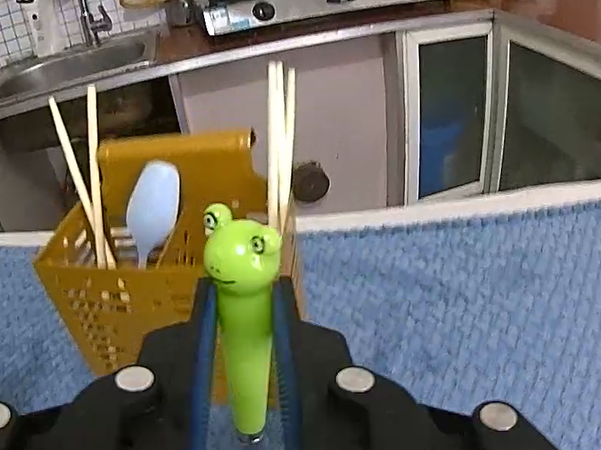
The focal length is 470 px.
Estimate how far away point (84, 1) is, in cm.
134.1
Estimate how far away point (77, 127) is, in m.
1.16
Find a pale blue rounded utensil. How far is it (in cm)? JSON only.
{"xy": [153, 208], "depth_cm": 29.0}
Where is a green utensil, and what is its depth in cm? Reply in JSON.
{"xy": [242, 253], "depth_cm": 10.8}
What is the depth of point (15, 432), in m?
0.06
